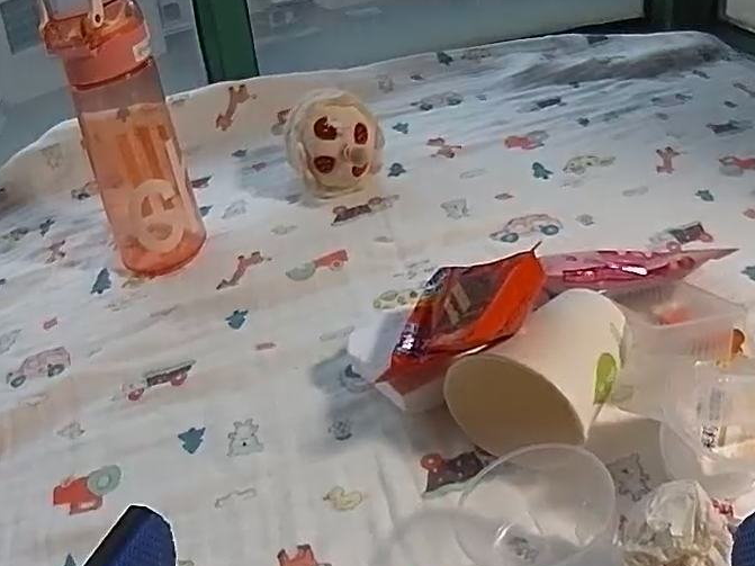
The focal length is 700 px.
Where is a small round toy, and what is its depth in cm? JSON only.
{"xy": [330, 144], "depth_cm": 53.9}
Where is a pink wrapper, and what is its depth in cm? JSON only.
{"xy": [628, 266], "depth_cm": 42.5}
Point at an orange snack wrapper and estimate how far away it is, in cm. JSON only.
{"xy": [473, 312], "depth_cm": 31.7}
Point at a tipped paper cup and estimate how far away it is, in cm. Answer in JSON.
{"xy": [540, 379], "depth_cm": 30.4}
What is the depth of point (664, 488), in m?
0.253
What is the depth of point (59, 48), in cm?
38.5
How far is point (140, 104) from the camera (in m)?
0.441
